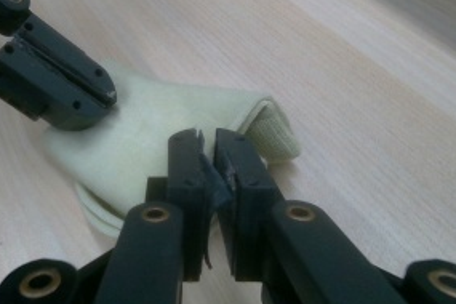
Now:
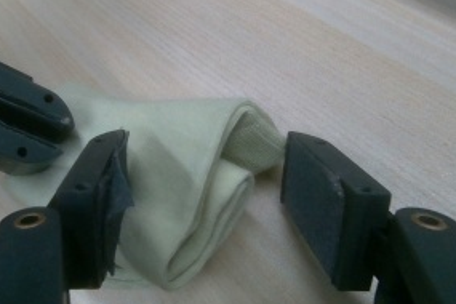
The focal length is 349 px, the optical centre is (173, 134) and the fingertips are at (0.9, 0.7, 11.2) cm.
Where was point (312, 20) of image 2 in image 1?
[338, 39]
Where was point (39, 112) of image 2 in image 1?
[89, 83]
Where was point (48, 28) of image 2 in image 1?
[93, 10]
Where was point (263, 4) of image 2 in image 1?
[295, 18]
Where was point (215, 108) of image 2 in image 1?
[239, 100]
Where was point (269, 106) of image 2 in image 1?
[287, 107]
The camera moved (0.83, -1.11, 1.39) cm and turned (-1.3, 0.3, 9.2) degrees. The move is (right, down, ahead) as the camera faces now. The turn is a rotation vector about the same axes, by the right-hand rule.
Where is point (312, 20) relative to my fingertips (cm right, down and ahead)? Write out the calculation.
In image 1: (338, 39)
Lens distortion: small
With the camera's turn undone = (338, 39) rotated by (1.3, -0.3, -9.2) degrees = (319, 5)
Disparity in y = 5 − 20 = -15 px
Pixels from centre = 5 − 134 = -129 px
Depth = (focal length × move down − pixels from centre × move ahead) ÷ disparity = (349 × (-1.11) − (-129) × 1.39) ÷ (-15) = (-387.39 − (-179.31)) ÷ (-15) = -208.08 ÷ (-15) = 13.9 cm
Right of the camera = (x − centre x) × depth ÷ focal length = (312 − 173) × 13.9 ÷ 349 = 5.5 cm
Down from the camera = (y − centre y) × depth ÷ focal length = (20 − 134) × 13.9 ÷ 349 = -4.5 cm
Offset = (right, down, depth) − fingertips = (5.5, -4.5, 13.9) − (0.9, 0.7, 11.2) = (4.6, -5.2, 2.7) cm
Between the fingers? no
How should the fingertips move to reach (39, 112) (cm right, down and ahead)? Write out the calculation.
In image 1: (89, 83)
Lens distortion: small
With the camera's turn undone = (89, 83) rotated by (1.3, -0.3, -9.2) degrees = (79, 89)
Disparity in x = 79 − 39 = 40 px
Pixels from centre = 79 − 173 = -94 px
Depth = (focal length × move right − pixels from centre × move ahead) ÷ disparity = (349 × 0.83 − (-94) × 1.39) ÷ 40 = (289.67 − (-130.66)) ÷ 40 = 420.33 ÷ 40 = 10.5 cm
Right of the camera = (x − centre x) × depth ÷ focal length = (39 − 173) × 10.5 ÷ 349 = -4.0 cm
Down from the camera = (y − centre y) × depth ÷ focal length = (112 − 134) × 10.5 ÷ 349 = -0.7 cm
Offset = (right, down, depth) − fingertips = (-4.0, -0.7, 10.5) − (0.9, 0.7, 11.2) = (-4.9, -1.4, -0.7) cm
Between the fingers? maybe
